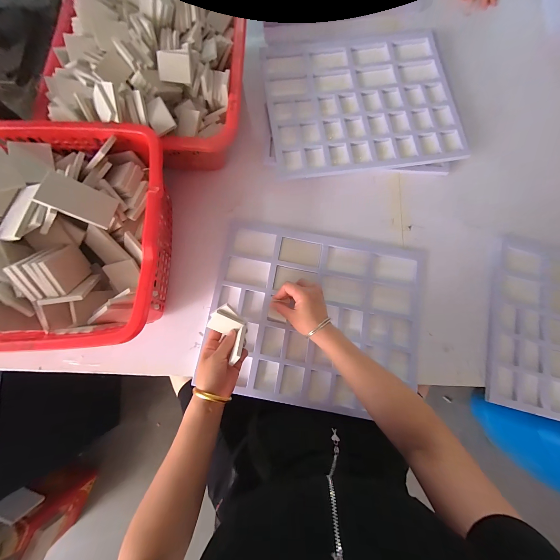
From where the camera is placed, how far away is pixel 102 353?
1.617 ft

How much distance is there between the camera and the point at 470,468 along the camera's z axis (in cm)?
27.0

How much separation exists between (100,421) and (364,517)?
4.592ft

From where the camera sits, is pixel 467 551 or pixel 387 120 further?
pixel 387 120

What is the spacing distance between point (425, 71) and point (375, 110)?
0.164 meters

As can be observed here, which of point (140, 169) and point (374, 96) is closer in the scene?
point (140, 169)

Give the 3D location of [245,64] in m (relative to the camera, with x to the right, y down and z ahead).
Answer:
(-0.082, -0.513, 0.581)

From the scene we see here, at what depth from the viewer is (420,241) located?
54.0 centimetres

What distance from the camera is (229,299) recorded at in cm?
50.8

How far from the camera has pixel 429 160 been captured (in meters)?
0.531

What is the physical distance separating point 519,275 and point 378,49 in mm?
614

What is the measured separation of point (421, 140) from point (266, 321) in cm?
52.8

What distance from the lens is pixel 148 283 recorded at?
1.162 ft

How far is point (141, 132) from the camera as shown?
1.301 ft

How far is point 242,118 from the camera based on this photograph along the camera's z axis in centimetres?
60.1

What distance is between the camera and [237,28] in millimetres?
472

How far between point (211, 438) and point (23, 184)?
48.0 centimetres

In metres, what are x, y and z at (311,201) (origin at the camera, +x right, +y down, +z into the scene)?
(0.070, -0.177, 0.550)

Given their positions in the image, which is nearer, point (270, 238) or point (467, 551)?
point (467, 551)

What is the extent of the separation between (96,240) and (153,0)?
0.402 m

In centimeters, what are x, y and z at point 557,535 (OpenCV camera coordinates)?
(140.7, 129.2, 123.6)

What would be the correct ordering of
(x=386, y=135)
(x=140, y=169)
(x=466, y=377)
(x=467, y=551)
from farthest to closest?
(x=386, y=135) → (x=466, y=377) → (x=140, y=169) → (x=467, y=551)

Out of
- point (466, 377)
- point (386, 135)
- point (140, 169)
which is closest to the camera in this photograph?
point (140, 169)
